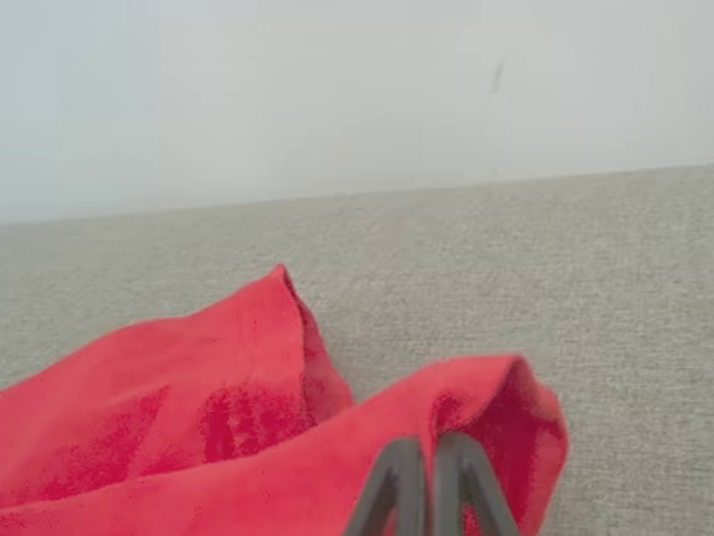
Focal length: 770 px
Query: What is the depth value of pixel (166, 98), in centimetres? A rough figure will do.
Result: Around 54 centimetres.
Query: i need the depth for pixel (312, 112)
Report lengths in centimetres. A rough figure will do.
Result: Roughly 51 centimetres.
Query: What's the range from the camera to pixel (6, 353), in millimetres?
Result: 328 millimetres or so.
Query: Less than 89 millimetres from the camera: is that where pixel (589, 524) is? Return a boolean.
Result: false
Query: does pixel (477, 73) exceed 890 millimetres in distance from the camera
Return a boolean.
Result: false
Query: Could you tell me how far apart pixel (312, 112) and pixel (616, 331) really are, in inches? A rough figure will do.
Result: That's roughly 13 inches.
